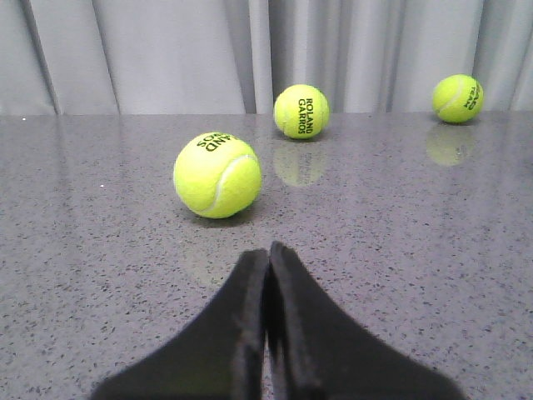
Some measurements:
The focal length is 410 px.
Q1. Could you tell me whether the tennis ball would fit into a gap 39 millimeters wide? Reply YES or NO.
A1. NO

Q2. How far from the camera would you say the tennis ball is?
A2. Maybe 298 millimeters.

